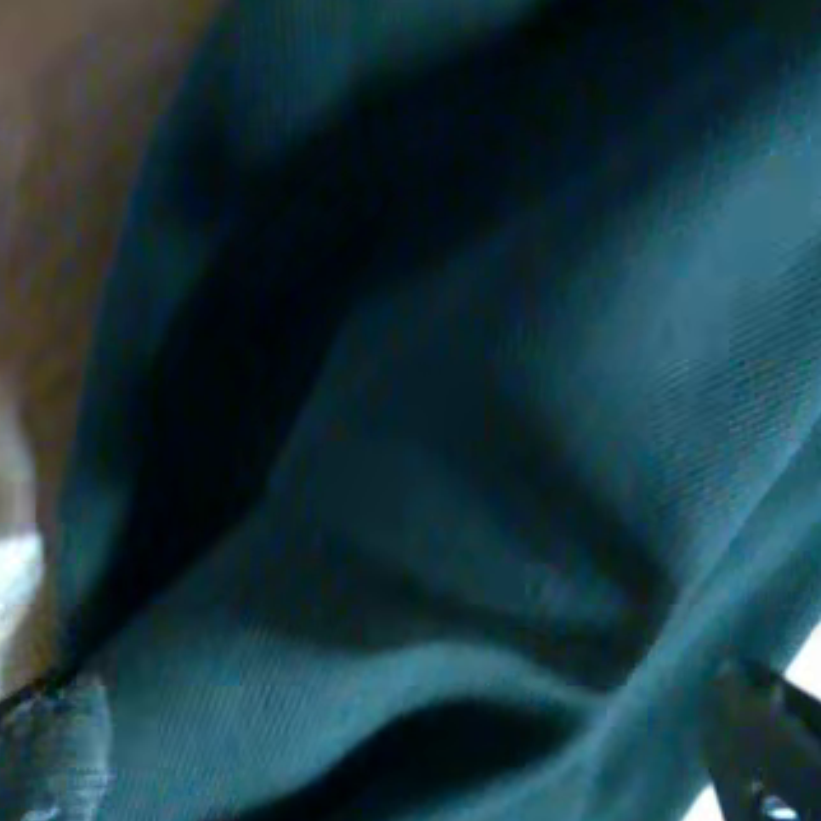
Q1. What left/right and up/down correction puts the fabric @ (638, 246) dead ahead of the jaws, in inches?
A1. Move 1.0 inches right and 1.9 inches up.

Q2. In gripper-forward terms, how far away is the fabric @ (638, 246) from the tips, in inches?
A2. I'd say 0.8 inches.

